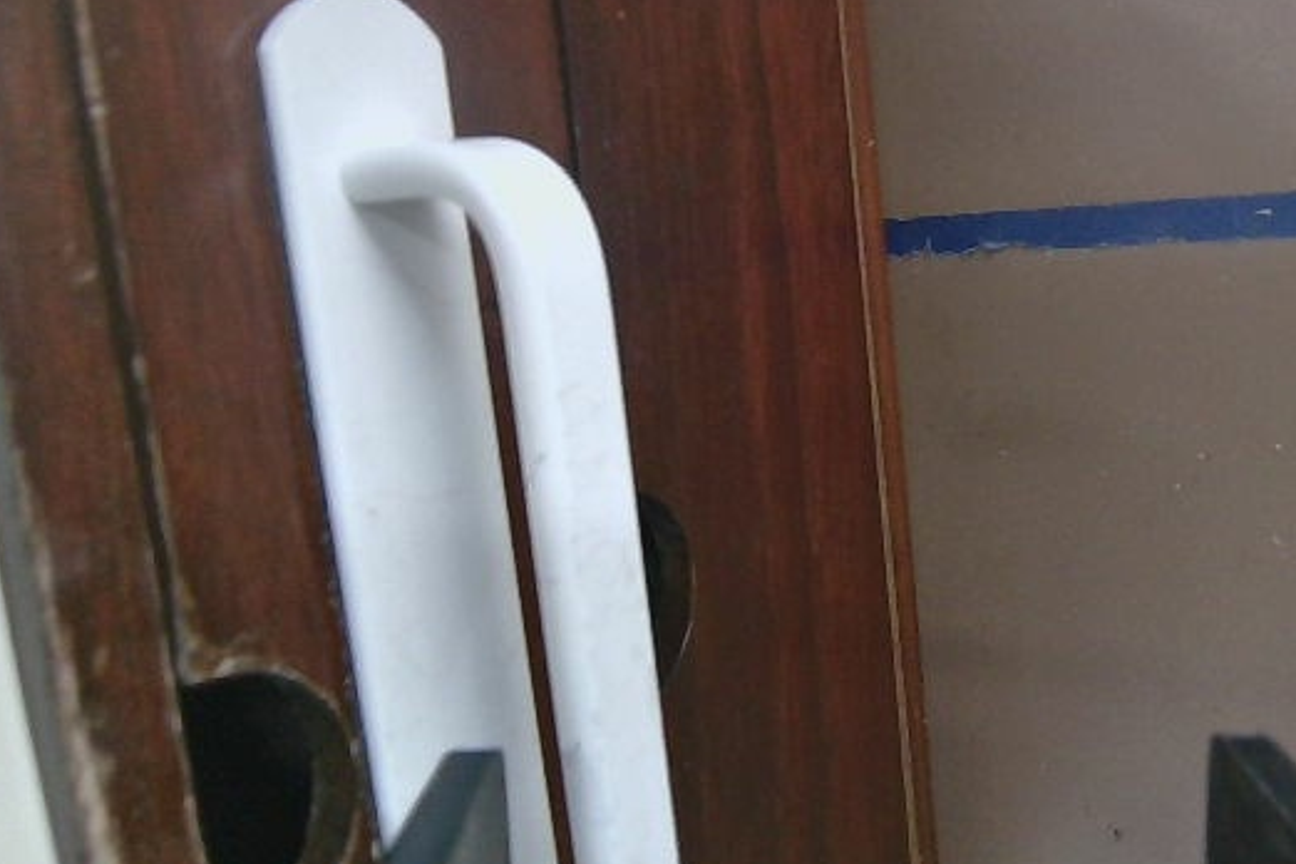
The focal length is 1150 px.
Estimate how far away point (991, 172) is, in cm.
27.4
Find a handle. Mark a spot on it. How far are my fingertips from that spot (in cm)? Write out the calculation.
Where the fingertips would meet: at (850, 764), depth ≈ 16.0 cm
Handle: at (381, 194), depth ≈ 14.6 cm
Forward = object depth - fingertip depth = 14.6 - 16.0 = -1.4 cm
Right of the fingertips ≈ -6.0 cm
Down from the fingertips ≈ -7.7 cm
Total distance = √(forward² + right² + down²) = √((-1.4)² + (-6.0)² + (-7.7)²) = 9.9 cm
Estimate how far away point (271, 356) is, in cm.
14.4
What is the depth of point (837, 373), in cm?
27.0
